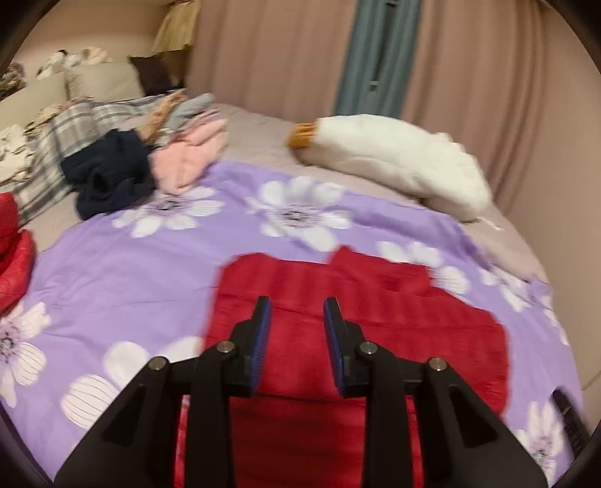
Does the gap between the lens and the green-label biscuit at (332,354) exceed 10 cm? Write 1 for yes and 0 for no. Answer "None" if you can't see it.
None
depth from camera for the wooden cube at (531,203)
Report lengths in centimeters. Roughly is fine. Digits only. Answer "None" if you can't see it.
None
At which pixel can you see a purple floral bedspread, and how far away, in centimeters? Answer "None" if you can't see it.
(124,270), 28 cm
